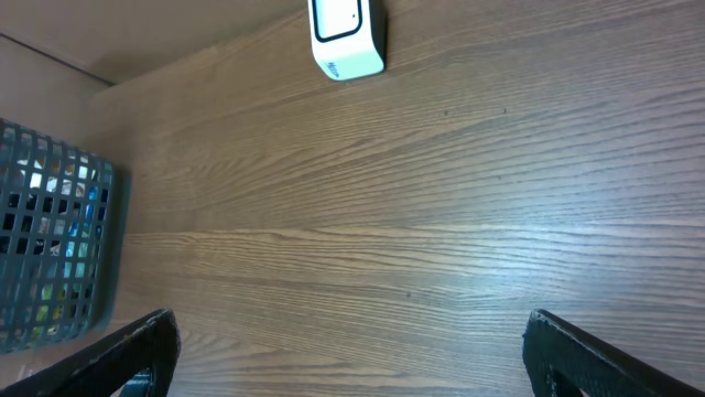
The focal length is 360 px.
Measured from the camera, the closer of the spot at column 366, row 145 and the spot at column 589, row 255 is the spot at column 589, row 255.
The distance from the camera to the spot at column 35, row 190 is 59 cm.
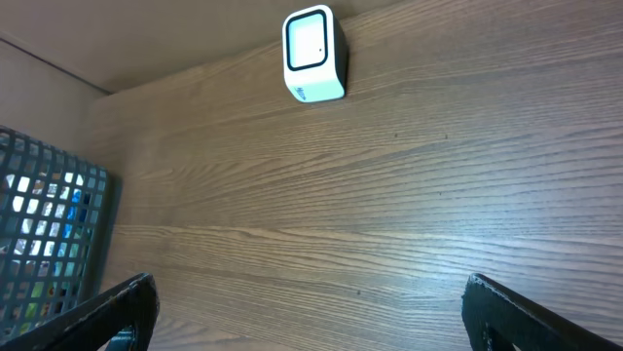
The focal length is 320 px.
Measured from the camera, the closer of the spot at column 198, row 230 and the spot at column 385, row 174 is the spot at column 385, row 174.
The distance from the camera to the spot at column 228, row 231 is 55 cm.
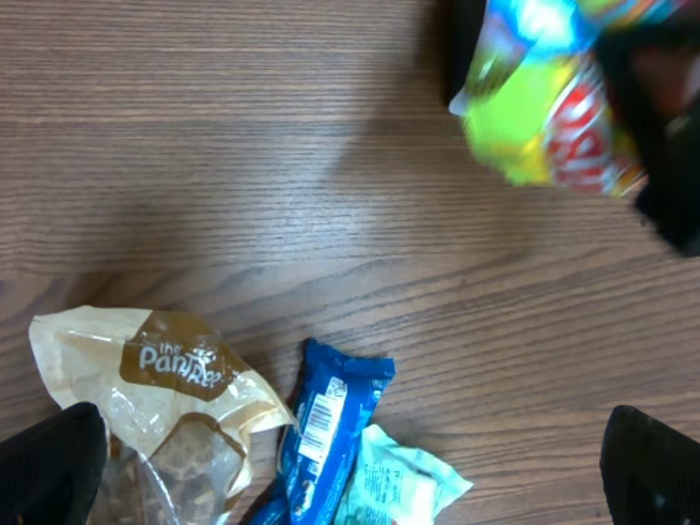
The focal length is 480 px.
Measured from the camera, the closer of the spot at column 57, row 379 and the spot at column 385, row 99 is the spot at column 57, row 379.
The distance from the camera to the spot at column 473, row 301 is 33 cm.
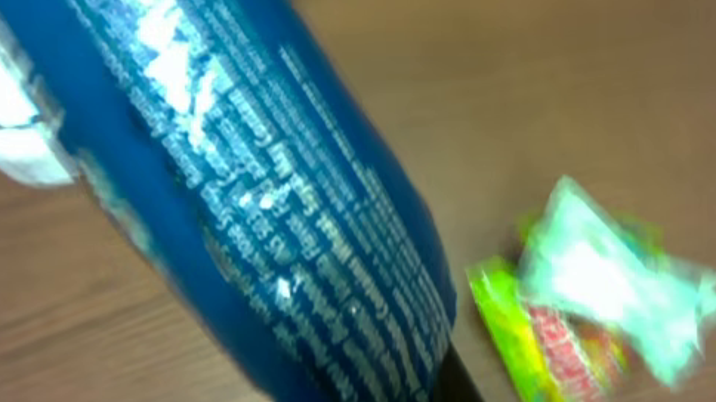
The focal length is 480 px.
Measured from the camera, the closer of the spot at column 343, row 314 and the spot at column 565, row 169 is the spot at column 343, row 314.
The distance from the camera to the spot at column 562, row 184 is 42 cm.
